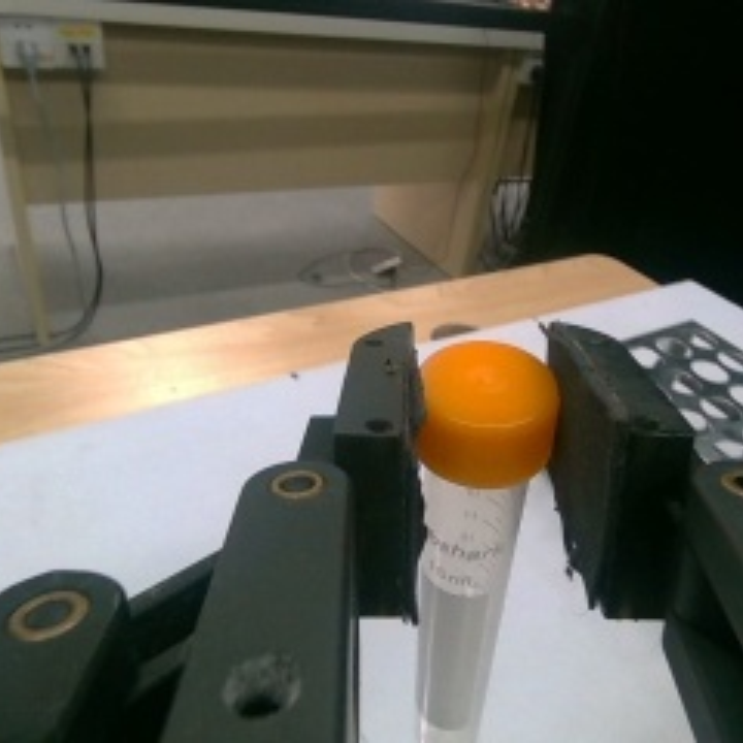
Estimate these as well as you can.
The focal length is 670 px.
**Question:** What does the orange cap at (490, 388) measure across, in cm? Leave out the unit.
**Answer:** 1.7

